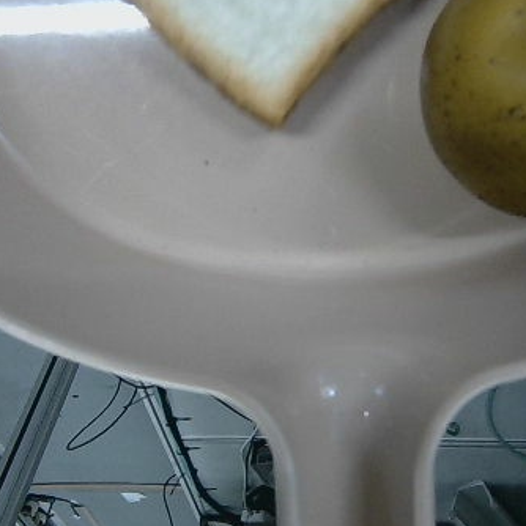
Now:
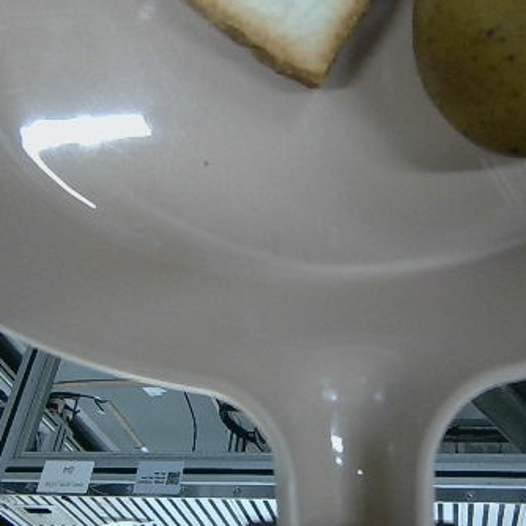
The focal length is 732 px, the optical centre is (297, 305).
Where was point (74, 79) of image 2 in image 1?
[90, 212]
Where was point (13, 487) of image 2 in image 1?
out of view
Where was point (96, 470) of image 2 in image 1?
out of view
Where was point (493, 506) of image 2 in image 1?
out of view
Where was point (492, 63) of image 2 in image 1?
moved
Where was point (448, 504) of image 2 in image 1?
out of view
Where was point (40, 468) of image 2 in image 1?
out of view
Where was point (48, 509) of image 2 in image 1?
out of view
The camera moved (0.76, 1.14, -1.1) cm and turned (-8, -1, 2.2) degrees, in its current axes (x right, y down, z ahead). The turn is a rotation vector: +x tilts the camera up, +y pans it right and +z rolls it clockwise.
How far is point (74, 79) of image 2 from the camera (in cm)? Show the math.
In image 1: (90, 212)
Lens distortion: small
With the camera's turn undone = (90, 212) rotated by (8, 1, -2.2) degrees = (93, 114)
Parallax in y = 114 − 79 = 35 px
Pixels from centre = 114 − 305 = -191 px
Depth = (focal length × move down − pixels from centre × move ahead) / parallax = (732 × 1.14 − (-191) × (-1.1)) / 35 = (834.48 − 210.1) / 35 = 624.38 / 35 = 17.8 cm
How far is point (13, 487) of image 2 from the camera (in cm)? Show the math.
In image 1: out of view, so can't triangulate
Estimated depth ≈ 103.5 cm
